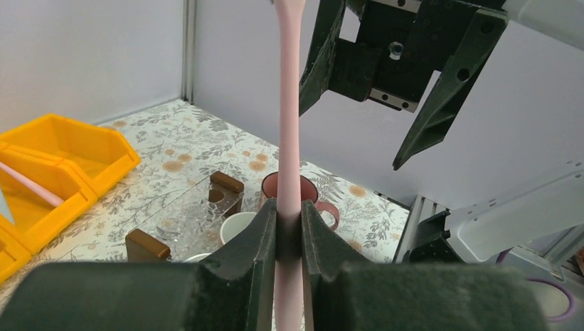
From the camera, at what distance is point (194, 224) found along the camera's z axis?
53.1cm

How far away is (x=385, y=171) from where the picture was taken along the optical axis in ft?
2.530

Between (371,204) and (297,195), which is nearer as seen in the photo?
(297,195)

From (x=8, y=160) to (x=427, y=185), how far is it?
0.814 metres

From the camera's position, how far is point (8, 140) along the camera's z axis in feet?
1.653

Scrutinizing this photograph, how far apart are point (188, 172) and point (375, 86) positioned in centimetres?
46.8

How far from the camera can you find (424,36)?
0.241 metres

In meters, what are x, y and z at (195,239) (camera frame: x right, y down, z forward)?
(-0.160, 0.122, 0.504)

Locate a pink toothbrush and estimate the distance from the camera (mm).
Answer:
[289,135], 120 mm

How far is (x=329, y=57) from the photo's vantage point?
0.891 ft

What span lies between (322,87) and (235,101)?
0.656 m

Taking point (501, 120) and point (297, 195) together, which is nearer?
point (297, 195)

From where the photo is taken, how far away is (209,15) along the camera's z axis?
0.828m

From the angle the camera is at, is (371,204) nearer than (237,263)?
No

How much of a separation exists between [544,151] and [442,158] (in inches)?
7.38

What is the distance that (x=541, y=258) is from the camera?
0.643m

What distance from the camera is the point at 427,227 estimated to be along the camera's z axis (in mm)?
437

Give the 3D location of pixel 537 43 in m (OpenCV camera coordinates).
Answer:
(0.440, -0.220, 0.538)

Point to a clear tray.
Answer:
[178,219]
